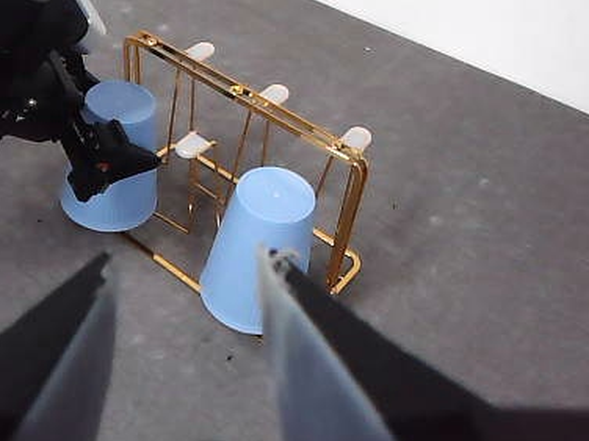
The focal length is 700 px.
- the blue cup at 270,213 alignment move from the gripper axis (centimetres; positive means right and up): +4.7, -15.1
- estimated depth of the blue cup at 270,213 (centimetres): 47.4
